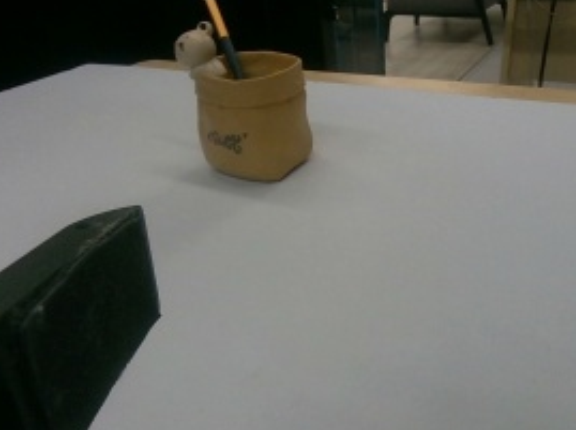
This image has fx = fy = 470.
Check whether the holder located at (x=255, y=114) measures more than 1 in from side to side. Yep
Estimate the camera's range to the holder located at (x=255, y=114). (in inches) 12.4 in, roughly.
